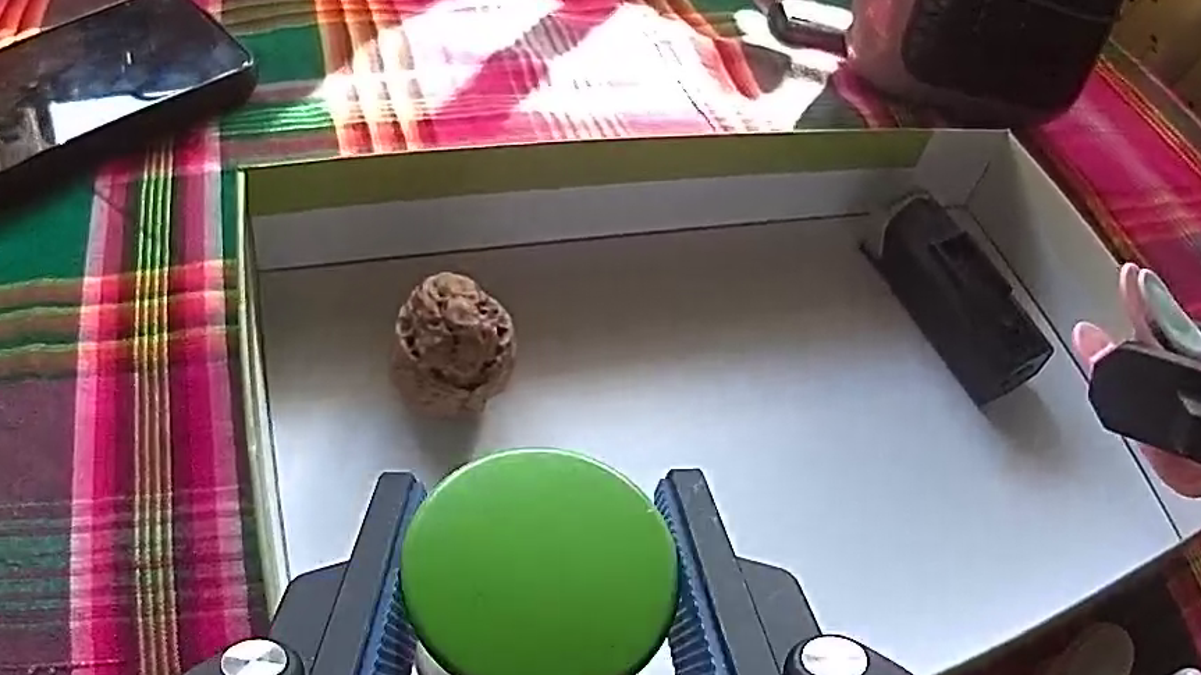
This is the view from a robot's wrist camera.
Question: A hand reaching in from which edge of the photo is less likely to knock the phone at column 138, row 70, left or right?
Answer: right

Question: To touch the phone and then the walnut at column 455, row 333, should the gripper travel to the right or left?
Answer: right

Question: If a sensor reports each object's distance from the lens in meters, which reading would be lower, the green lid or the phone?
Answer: the green lid

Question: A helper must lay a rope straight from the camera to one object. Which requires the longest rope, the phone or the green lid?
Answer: the phone

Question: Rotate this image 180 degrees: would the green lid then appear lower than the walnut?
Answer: no

